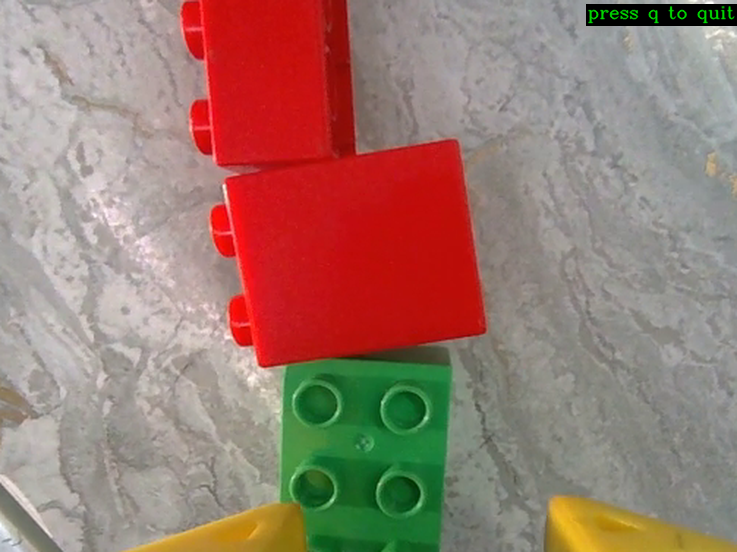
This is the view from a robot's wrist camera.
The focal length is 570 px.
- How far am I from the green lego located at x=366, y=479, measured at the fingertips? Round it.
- About 0.02 m
